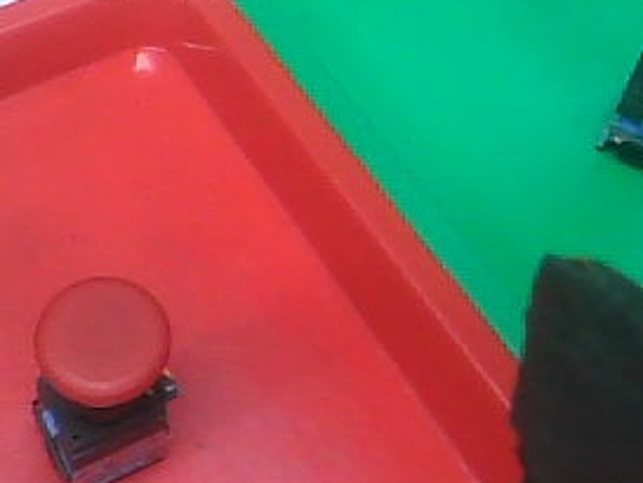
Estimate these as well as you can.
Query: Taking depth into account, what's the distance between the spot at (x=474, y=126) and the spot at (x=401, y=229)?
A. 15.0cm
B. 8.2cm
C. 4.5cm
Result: B.
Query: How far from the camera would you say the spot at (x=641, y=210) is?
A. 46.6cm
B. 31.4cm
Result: A.
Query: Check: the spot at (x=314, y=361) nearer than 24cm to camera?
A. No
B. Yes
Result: A.
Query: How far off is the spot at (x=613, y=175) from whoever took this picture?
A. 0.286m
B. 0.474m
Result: B.
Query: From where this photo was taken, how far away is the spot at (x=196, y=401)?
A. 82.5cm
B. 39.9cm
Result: B.
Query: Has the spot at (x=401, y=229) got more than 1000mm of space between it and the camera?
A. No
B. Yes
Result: A.
